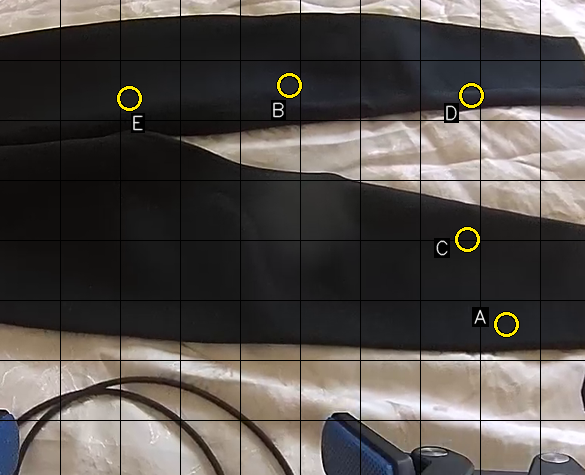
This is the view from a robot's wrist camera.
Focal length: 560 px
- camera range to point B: 46.2 cm
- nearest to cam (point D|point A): Point A
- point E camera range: 43.1 cm
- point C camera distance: 41.2 cm
